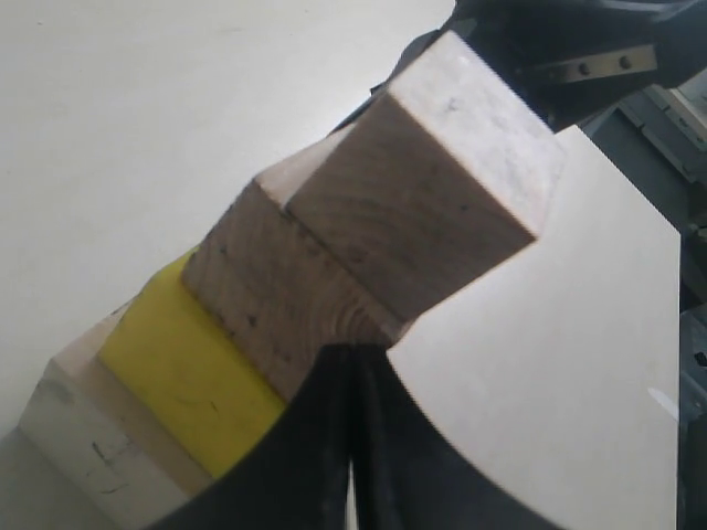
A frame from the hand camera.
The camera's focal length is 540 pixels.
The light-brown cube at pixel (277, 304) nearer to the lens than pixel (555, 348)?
yes
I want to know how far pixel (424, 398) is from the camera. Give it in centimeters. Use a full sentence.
Pixel (424, 398) is at a depth of 37 cm.
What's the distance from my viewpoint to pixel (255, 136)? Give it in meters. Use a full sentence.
In camera coordinates, pixel (255, 136) has a depth of 0.40 m.
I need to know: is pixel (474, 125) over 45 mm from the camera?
yes
